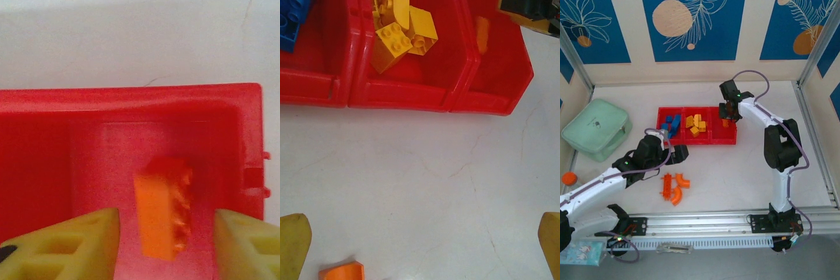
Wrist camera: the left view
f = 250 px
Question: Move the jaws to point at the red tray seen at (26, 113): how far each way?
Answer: For a straight-on approach to the red tray seen at (26, 113), shift the end effector 5.5 cm left and 3.5 cm up.

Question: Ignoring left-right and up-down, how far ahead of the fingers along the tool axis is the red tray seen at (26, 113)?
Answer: Along the tool axis, the red tray seen at (26, 113) sits beyond the tool tip by 2.0 cm.

